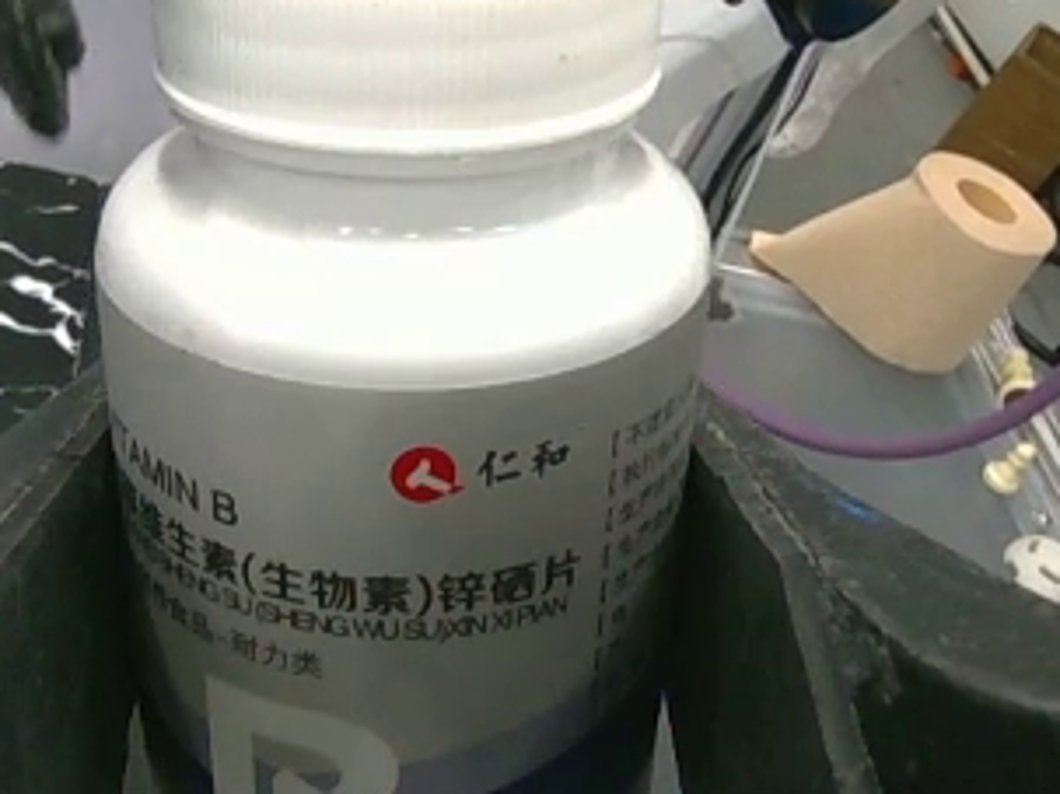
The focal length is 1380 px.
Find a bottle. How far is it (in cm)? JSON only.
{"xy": [400, 281], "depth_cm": 9.5}
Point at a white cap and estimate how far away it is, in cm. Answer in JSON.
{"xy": [341, 12], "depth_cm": 8.9}
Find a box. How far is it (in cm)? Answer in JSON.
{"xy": [1047, 92], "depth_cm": 269.5}
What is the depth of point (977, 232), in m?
0.82
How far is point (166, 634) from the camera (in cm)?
11.1
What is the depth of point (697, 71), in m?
0.46
